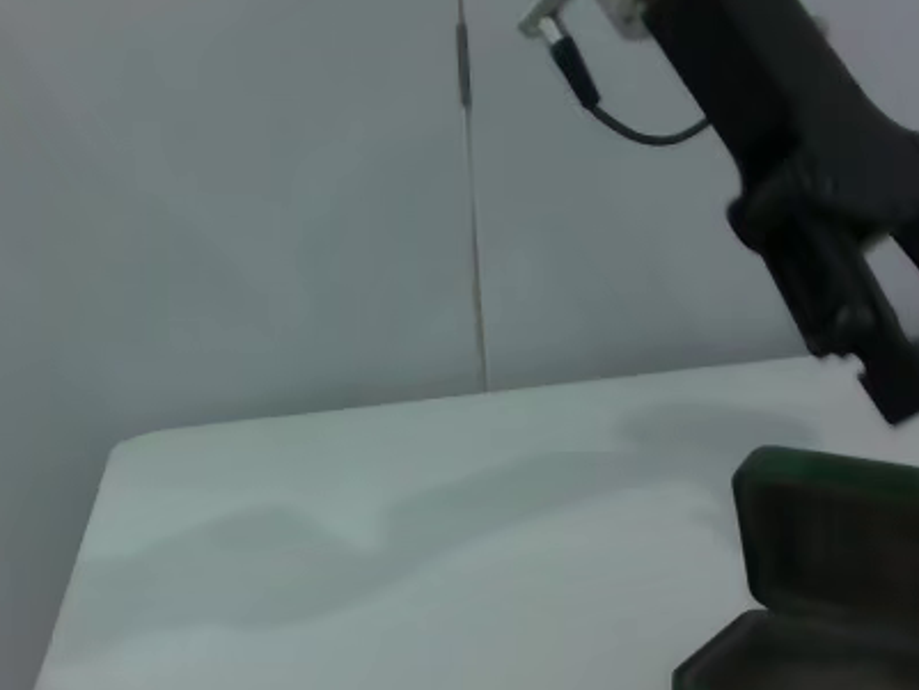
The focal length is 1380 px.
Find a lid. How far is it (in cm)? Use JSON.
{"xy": [858, 537], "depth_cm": 49.3}
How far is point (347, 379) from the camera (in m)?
0.844
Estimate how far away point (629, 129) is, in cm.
78.2
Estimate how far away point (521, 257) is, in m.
0.822
